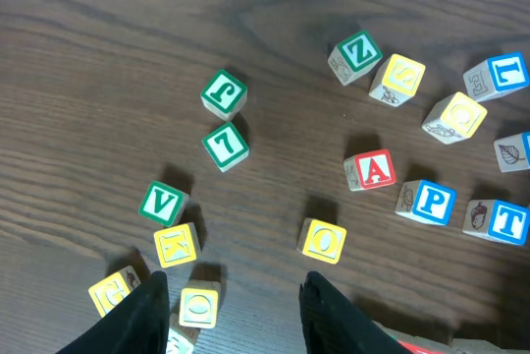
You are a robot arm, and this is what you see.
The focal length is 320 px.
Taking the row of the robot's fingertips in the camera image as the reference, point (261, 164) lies above it.
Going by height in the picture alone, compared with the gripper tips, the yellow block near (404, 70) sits higher.
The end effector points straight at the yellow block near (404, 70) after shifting 0.147 meters to the right and 0.035 meters up.
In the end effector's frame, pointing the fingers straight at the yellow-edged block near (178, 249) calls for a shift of 0.043 meters to the left and 0.095 meters down.
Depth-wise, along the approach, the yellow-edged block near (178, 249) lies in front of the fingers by 0.137 meters.
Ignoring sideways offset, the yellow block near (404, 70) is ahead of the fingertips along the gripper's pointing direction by 0.211 meters.
